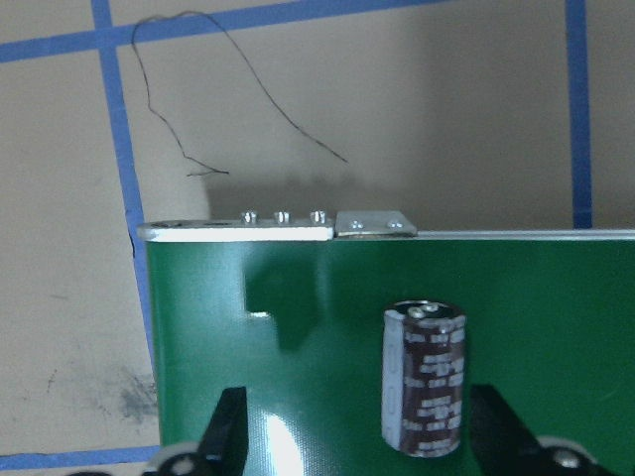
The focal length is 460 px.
- distance from fingertips to the capacitor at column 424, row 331: 1.5 inches
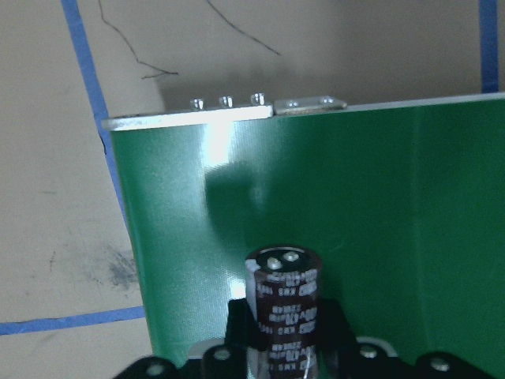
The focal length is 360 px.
- distance from fingertips to the capacitor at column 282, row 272: 1.4 inches
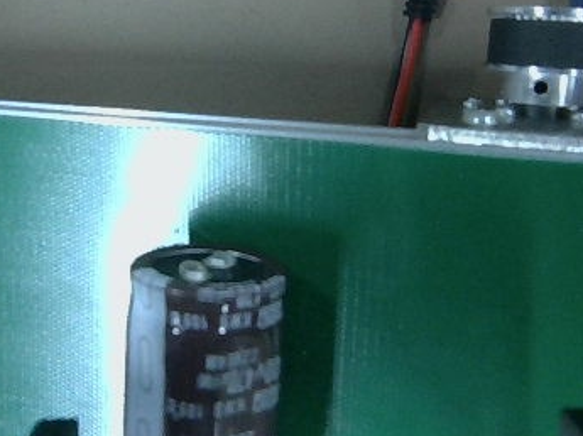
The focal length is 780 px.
- distance from fingertips to the capacitor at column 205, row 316: 1.5 inches
